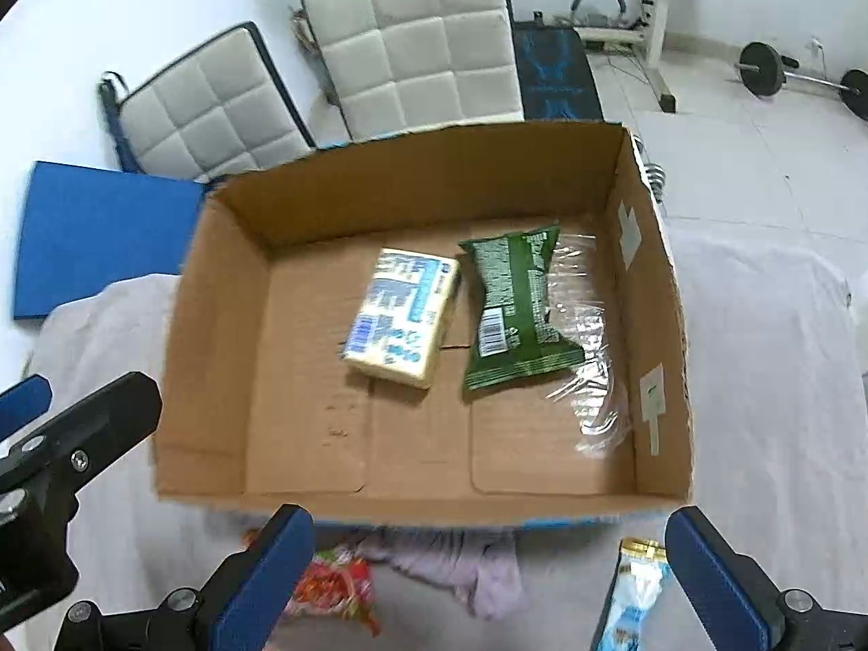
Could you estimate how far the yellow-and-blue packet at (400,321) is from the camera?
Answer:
About 286 millimetres.
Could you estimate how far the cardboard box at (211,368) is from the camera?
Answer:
About 282 millimetres.
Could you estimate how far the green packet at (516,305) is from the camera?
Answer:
About 273 millimetres.
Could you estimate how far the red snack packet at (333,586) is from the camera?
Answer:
About 270 millimetres.
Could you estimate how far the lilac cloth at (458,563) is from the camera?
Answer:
About 276 millimetres.
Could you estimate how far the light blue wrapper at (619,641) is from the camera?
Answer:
About 254 millimetres.
